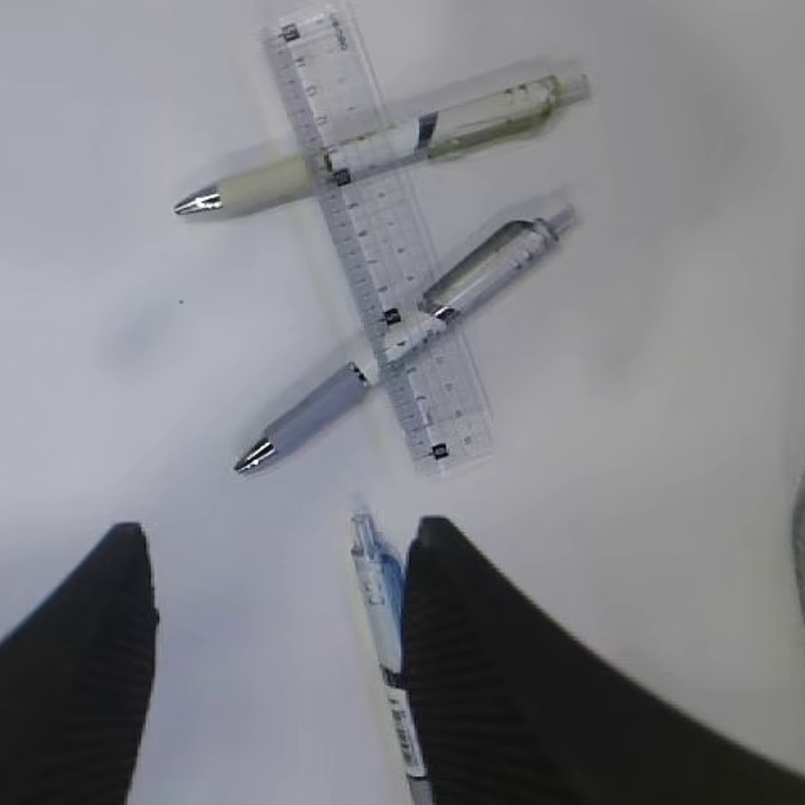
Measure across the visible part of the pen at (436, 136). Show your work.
Real size ≈ 14.7 cm
Endpoints: (189, 214), (588, 89)
Apparent size = √((588 − 189)² + (214 − 89)²) = 418 px
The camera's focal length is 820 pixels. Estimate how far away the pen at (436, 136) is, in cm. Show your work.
Distance = focal length × real size / apparent size = 820 × 14.7 / 418 = 28.8 cm
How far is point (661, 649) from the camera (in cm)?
30.8
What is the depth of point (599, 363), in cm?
29.9
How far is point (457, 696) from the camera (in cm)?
9.3
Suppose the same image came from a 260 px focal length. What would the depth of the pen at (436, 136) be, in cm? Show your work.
Distance = focal length × real size / apparent size = 260 × 14.7 / 418 = 9.1 cm
